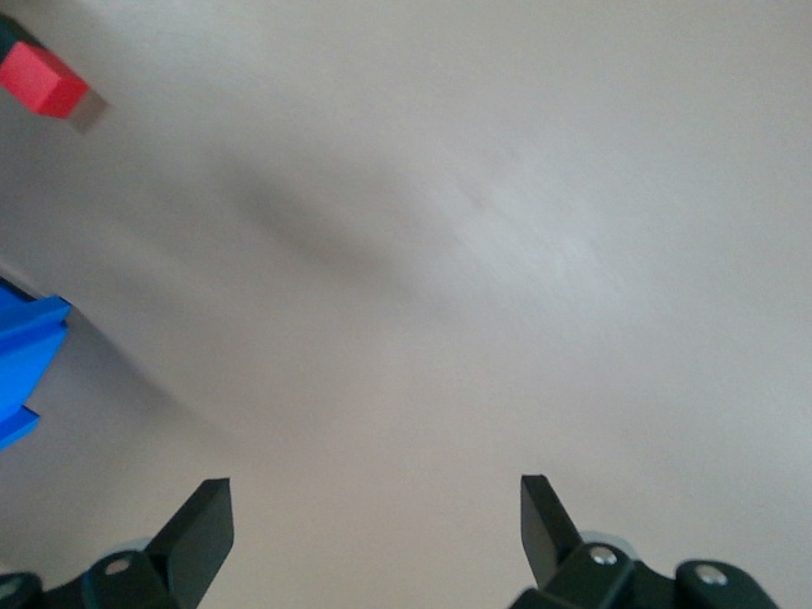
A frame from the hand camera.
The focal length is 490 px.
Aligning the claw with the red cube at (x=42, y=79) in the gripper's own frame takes 10.2 in left and 8.0 in up.
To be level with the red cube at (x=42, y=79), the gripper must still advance 8.9 in.
